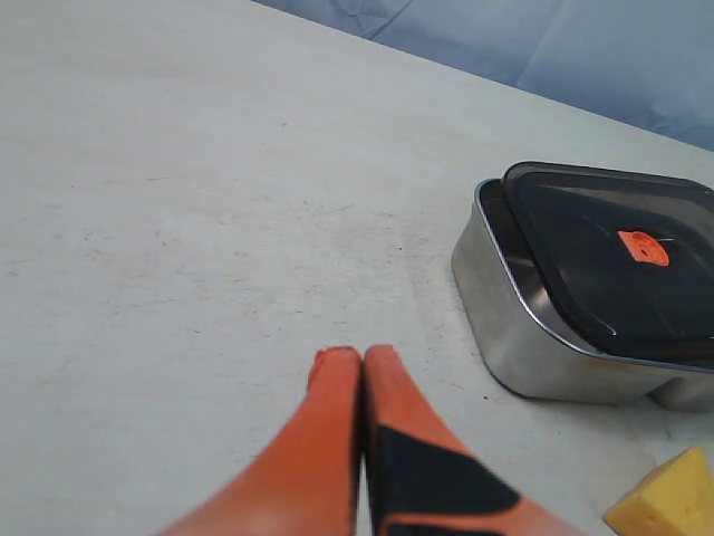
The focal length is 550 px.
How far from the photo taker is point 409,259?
374 mm

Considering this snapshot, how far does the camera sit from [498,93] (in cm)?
64.8

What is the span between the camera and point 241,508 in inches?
2.49

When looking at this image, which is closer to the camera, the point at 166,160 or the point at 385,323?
the point at 385,323

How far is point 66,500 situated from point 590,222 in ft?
0.966

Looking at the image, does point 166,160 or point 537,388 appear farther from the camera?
point 166,160

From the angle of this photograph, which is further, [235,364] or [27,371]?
[235,364]

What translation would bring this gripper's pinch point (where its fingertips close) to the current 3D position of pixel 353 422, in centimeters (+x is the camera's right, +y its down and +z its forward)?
(-0.2, -0.3, -3.3)

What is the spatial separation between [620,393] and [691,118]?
615mm

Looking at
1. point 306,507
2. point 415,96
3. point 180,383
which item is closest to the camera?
point 306,507

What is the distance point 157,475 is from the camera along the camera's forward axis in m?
0.223

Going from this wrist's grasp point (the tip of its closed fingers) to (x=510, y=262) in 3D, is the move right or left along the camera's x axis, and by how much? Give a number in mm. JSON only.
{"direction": "right", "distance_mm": 83}

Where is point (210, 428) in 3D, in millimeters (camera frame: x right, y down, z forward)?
(-64, 82, 243)

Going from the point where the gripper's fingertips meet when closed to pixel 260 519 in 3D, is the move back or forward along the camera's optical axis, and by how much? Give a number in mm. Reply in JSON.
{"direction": "back", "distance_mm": 59}

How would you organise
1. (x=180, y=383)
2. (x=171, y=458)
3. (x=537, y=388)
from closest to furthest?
(x=171, y=458)
(x=180, y=383)
(x=537, y=388)

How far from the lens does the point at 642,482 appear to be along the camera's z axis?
304mm

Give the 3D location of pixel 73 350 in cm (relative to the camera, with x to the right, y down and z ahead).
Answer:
(-12.6, 4.8, 24.7)

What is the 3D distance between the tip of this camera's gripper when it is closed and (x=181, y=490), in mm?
142

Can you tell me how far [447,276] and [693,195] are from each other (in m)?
0.176

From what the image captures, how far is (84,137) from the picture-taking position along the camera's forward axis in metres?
0.344

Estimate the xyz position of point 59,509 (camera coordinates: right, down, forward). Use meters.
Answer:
(-0.108, 0.098, 0.203)

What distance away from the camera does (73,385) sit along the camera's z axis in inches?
9.29

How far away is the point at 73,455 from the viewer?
21.7cm

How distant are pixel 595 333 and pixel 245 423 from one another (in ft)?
0.563

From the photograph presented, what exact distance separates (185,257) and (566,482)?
236mm

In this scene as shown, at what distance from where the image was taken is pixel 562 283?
0.926 ft

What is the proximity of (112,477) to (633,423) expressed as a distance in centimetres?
29.2
